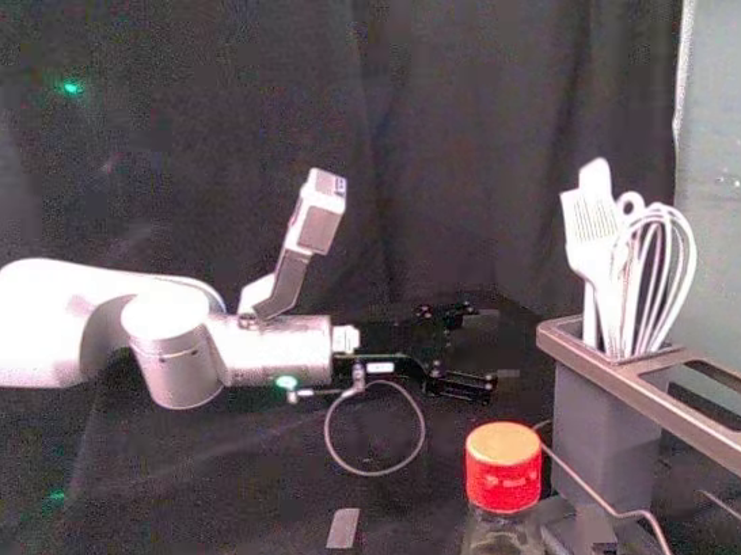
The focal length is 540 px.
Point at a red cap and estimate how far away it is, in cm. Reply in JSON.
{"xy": [504, 451], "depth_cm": 20.0}
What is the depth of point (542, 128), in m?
0.855
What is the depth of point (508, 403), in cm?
57.8
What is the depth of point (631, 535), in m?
0.357
